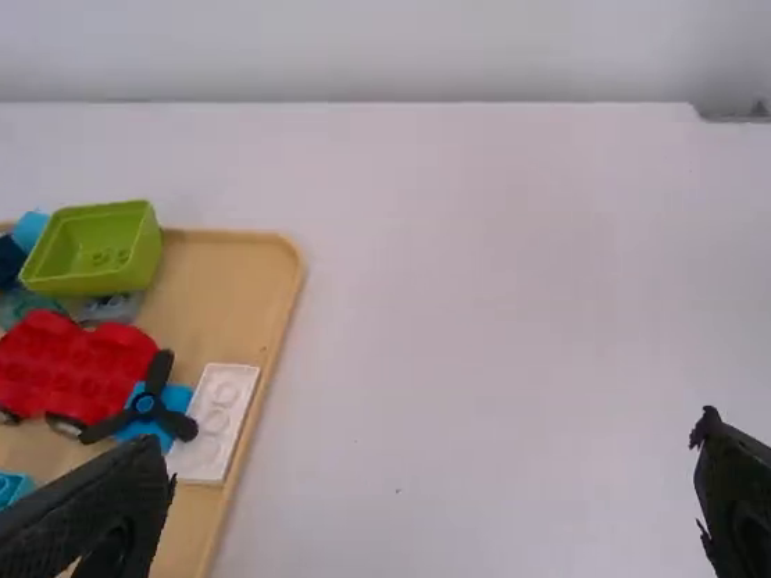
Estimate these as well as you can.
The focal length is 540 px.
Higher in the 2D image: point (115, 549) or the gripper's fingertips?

In the 2D image, the gripper's fingertips appear higher than point (115, 549).

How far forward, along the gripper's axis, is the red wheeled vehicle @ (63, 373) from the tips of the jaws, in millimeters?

169 millimeters ahead.

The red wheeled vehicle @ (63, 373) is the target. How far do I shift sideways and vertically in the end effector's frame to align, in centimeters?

Go 20.2 centimeters to the left and 11.3 centimeters down.

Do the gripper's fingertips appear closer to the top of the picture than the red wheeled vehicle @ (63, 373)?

No.

